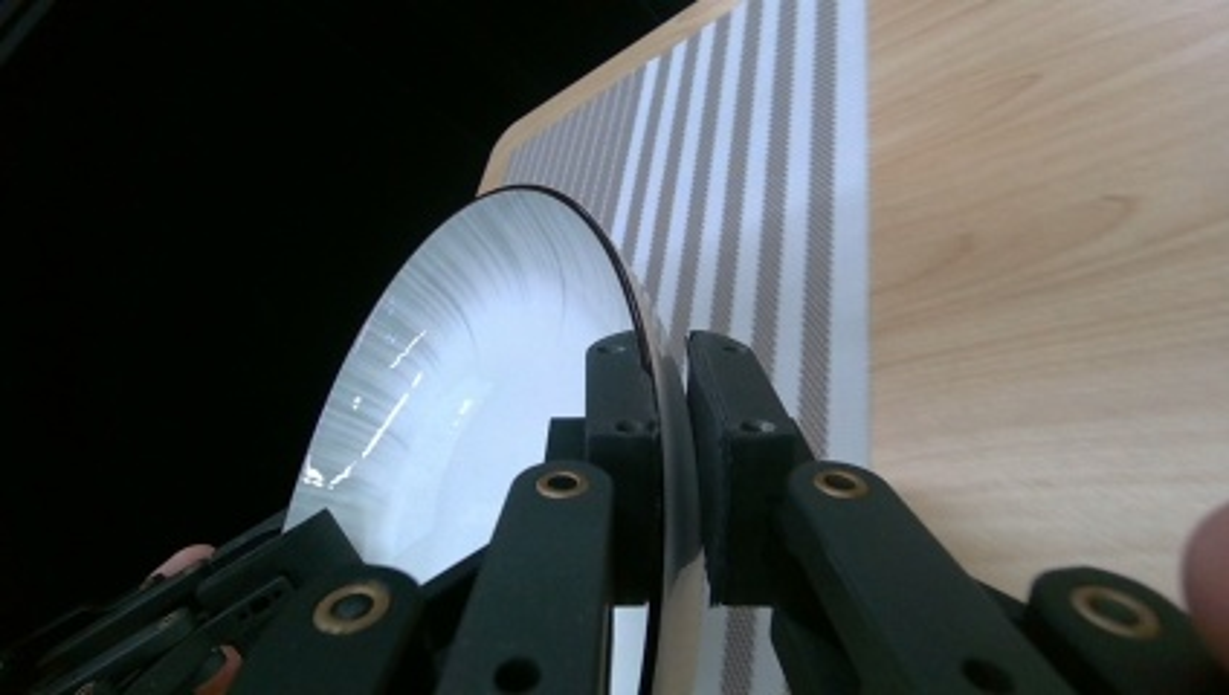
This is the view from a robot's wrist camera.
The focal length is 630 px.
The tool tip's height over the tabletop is 11.6 centimeters.
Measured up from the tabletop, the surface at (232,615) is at 12.6 centimeters.
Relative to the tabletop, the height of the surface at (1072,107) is 0.0 centimeters.
